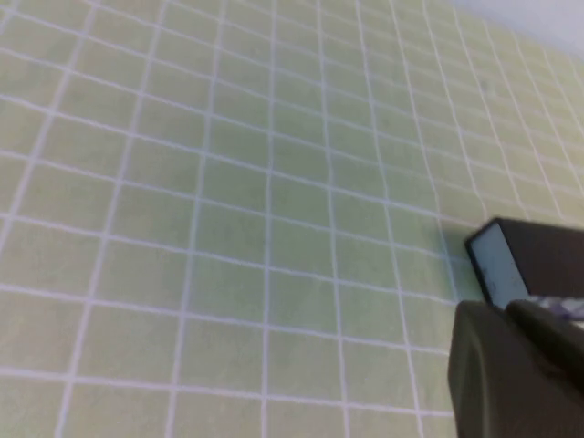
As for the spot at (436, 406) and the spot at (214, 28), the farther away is the spot at (214, 28).
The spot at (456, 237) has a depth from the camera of 43.6 cm.
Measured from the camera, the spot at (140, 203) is 33.0 cm away.
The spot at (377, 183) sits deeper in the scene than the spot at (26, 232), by 14.4 cm.
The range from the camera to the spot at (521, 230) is 40.0 cm.
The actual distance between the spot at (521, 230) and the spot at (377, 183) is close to 11.0 cm.
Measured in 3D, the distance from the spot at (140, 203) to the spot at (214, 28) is 20.3 cm.
